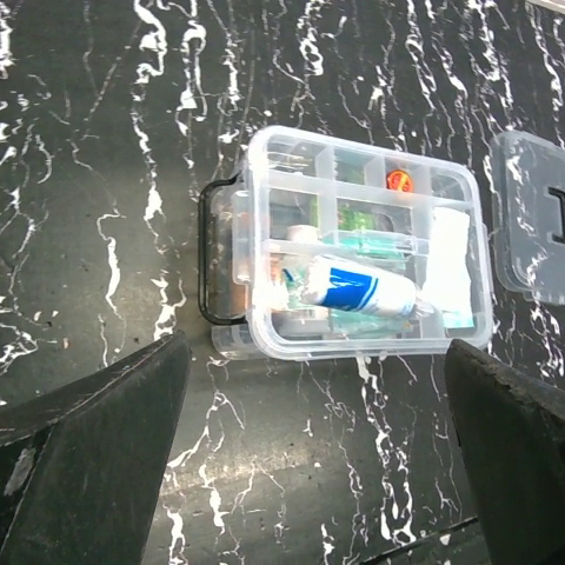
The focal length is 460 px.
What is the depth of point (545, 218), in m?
0.643
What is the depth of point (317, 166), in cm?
33.8
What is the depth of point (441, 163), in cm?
39.2
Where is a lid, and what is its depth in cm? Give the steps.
Location: (542, 230)
Endpoints: (535, 136), (548, 303)
Size in the image = √((548 − 535)² + (303 − 136)²) = 168 px
Real size ≈ 24.2 cm
Depth = focal length × real size / size in the image = 460 × 24.2 / 168 = 66.3 cm
